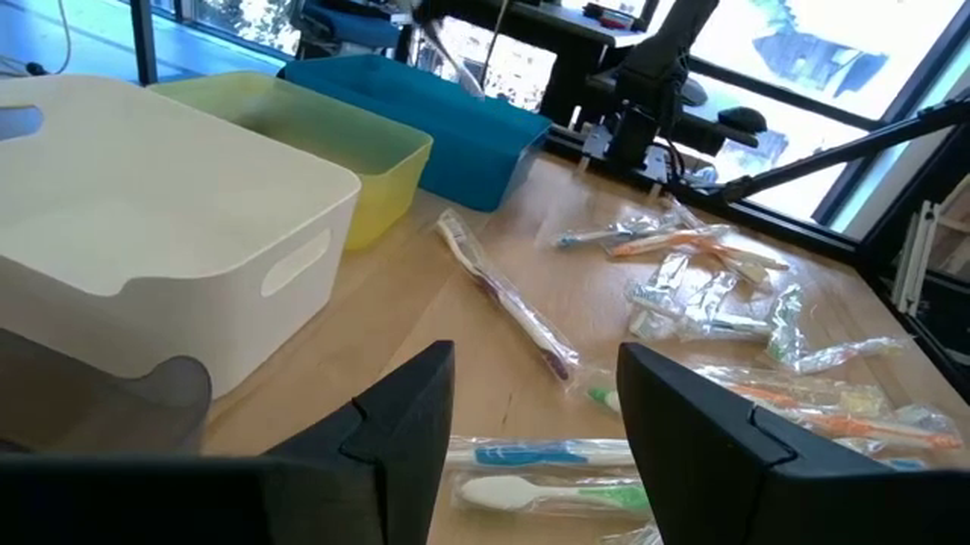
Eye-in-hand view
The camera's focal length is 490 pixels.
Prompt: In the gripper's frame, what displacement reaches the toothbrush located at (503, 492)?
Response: left by 0.4 centimeters, then down by 11.2 centimeters, then forward by 7.8 centimeters

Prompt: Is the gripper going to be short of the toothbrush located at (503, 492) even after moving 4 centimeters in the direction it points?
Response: yes

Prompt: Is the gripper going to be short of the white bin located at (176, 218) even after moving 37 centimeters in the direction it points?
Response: no

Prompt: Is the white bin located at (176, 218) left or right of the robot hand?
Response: left

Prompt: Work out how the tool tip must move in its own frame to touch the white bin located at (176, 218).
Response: left by 22.6 centimeters, then down by 2.1 centimeters, then forward by 23.1 centimeters

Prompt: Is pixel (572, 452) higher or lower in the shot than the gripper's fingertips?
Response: lower

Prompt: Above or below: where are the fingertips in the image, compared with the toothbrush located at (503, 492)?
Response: above

